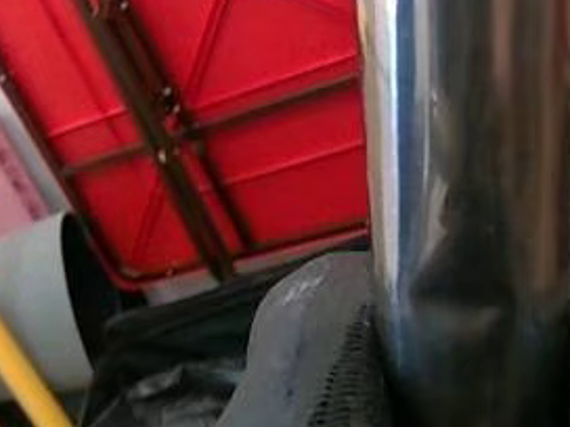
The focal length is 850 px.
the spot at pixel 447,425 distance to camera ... 3 in.
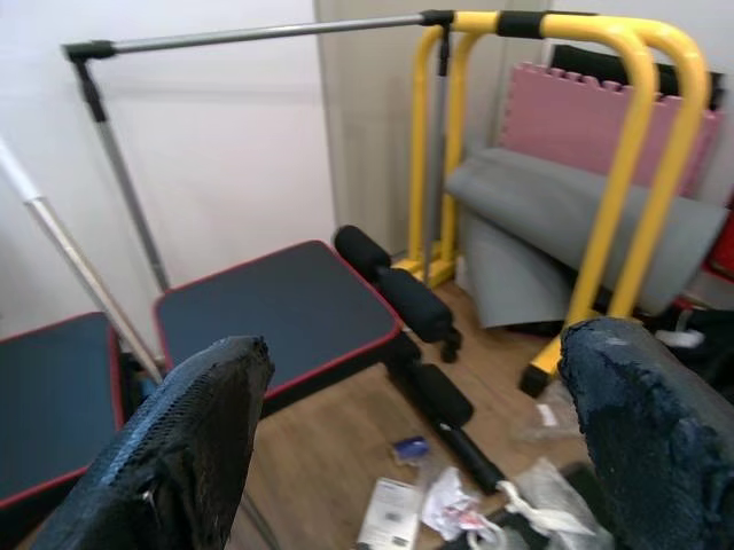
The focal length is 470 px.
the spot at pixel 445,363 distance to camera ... 45 in.
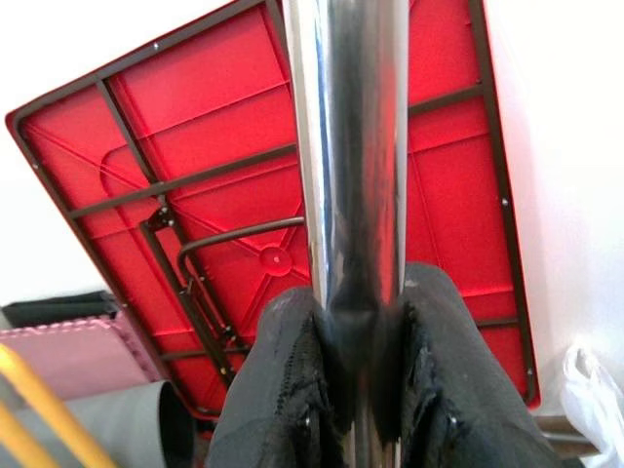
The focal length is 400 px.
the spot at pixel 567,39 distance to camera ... 22 in.
